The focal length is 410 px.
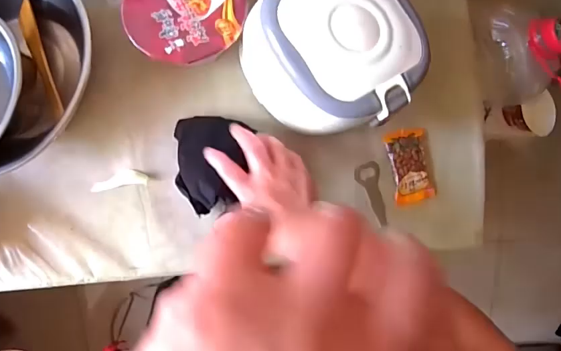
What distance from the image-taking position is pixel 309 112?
0.468 meters

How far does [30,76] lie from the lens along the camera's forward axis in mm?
476

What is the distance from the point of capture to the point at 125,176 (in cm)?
52.6

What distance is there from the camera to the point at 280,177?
1.415 feet

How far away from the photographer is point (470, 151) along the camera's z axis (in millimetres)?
604

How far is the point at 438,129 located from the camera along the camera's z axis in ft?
1.939

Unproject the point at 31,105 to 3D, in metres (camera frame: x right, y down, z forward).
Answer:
(-0.329, -0.114, 0.489)

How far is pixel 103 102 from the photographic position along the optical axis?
1.703 ft

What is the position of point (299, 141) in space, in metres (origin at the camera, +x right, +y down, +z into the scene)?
(0.027, -0.047, 0.563)

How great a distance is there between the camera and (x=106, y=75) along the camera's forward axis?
51.7cm

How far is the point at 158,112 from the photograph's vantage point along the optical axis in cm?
53.0

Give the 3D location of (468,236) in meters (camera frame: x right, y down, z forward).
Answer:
(0.304, 0.080, 0.614)
